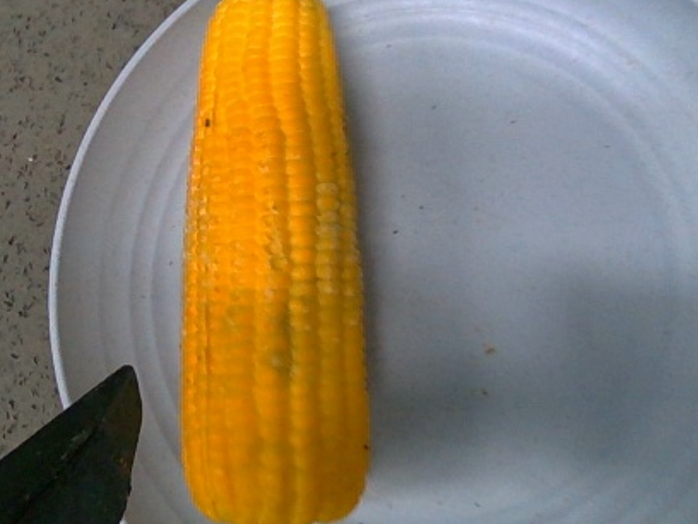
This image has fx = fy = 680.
Depth estimate for the spot at (x=616, y=302), please.
20 centimeters
need distance the spot at (x=147, y=521) to the spot at (x=43, y=353)
7 centimeters
More than 16 centimeters between the camera and the spot at (x=399, y=95)? Return a boolean.
true
am i right that the spot at (x=147, y=521) is further from camera than the spot at (x=112, y=41)
Return a boolean.
false
How far away does the spot at (x=43, y=353) sit from the point where this was shot?
23 centimeters
How far from the camera would you say the spot at (x=594, y=317) is?
20 centimeters
please estimate depth for the spot at (x=291, y=293)
17 centimeters
